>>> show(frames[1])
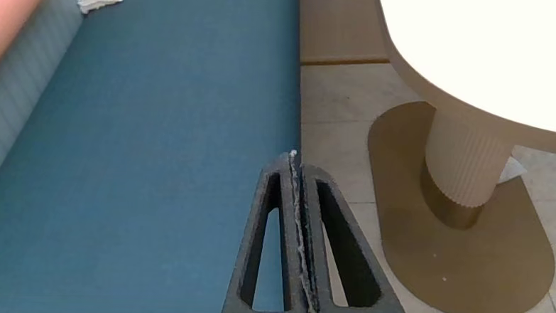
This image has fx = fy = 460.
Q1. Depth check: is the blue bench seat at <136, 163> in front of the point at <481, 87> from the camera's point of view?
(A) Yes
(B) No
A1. (B) No

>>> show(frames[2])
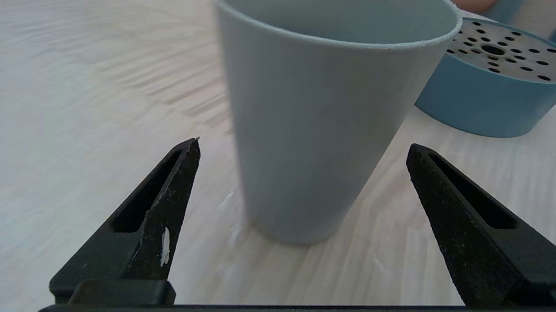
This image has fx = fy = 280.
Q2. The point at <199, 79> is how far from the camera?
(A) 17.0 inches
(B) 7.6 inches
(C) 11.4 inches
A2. (C) 11.4 inches

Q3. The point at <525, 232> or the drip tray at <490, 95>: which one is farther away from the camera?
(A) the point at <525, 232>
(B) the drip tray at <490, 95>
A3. (B) the drip tray at <490, 95>

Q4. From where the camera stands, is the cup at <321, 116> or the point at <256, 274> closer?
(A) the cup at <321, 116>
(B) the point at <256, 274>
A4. (A) the cup at <321, 116>

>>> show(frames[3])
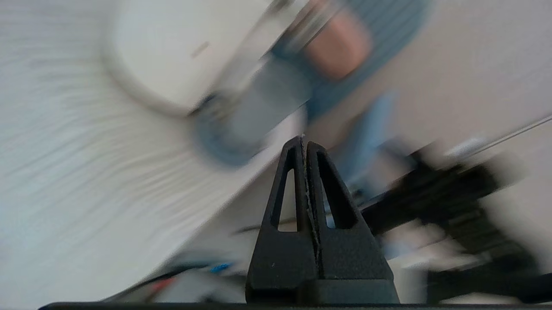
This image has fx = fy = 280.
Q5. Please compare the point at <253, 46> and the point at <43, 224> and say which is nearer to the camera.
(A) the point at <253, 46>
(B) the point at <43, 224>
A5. (B) the point at <43, 224>

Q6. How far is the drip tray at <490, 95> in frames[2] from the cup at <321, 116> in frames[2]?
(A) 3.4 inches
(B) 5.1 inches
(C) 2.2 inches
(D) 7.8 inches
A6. (D) 7.8 inches

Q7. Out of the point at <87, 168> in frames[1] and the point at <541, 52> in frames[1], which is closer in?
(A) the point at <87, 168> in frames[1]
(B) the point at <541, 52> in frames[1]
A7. (B) the point at <541, 52> in frames[1]

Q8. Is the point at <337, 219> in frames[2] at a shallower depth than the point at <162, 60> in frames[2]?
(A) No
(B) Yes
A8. (B) Yes

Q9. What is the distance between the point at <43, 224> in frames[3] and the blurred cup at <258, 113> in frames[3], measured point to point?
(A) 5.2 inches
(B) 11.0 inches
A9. (B) 11.0 inches

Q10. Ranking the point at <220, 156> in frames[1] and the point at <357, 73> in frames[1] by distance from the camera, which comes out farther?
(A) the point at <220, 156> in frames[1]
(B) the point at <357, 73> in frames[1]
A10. (B) the point at <357, 73> in frames[1]

